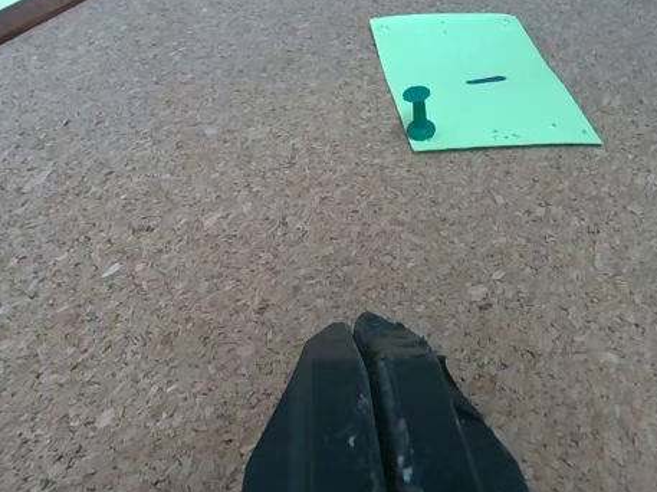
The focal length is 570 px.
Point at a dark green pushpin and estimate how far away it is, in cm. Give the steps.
Position in the image: (417, 114)
Edges: (416, 86), (422, 140)
Size in pixels = √((422 − 416)² + (140 − 86)²) = 54 px
Physical size ≈ 1.4 cm
Distance = focal length × physical size ÷ size in pixels = 570 × 1.4 ÷ 54 = 14.8 cm
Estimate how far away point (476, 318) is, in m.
0.112
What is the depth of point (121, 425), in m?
0.099
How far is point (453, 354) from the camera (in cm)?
10.7
